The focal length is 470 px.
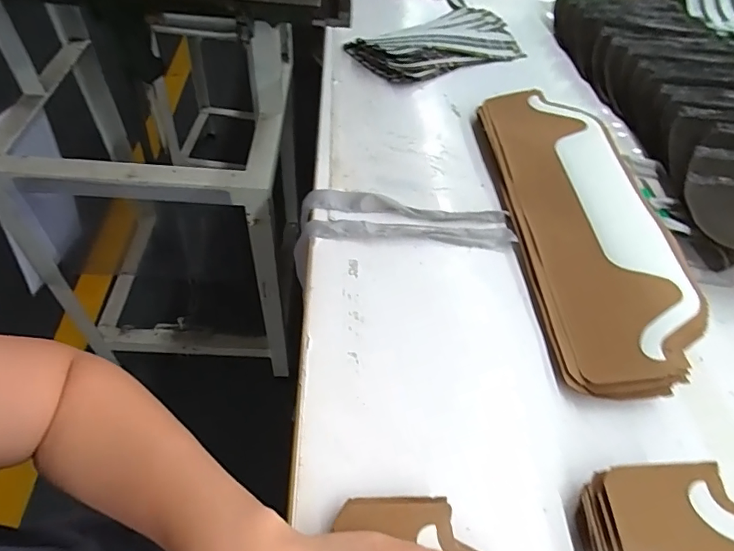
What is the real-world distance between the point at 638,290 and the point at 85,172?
2.295 ft

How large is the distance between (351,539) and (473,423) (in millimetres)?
144

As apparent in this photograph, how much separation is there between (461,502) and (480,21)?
76.4 centimetres

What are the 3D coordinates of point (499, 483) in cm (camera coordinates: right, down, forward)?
(10.0, 15.7, 35.4)

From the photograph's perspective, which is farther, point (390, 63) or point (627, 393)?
point (390, 63)

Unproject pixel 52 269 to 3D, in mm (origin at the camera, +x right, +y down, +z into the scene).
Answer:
(-546, -11, 814)

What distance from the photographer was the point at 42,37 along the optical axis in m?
0.805

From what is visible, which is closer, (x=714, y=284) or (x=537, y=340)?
(x=537, y=340)

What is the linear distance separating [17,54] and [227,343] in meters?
0.624

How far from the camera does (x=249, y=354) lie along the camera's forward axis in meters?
1.048

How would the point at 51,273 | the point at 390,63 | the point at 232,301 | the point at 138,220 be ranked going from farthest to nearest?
1. the point at 138,220
2. the point at 232,301
3. the point at 51,273
4. the point at 390,63

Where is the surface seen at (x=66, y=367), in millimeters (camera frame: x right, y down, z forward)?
(-216, 66, 337)

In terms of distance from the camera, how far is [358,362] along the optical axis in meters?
0.401

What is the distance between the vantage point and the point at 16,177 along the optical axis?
65.0 cm

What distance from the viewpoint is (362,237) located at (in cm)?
48.6

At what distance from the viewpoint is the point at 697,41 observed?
2.393 ft

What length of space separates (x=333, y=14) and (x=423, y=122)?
0.581 ft

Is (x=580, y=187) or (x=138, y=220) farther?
(x=138, y=220)

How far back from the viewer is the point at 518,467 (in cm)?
36.3

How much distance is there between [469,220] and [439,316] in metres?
0.133

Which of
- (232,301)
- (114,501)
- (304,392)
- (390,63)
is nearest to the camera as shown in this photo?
(114,501)

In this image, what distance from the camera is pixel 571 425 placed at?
1.266 feet

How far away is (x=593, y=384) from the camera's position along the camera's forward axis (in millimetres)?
390
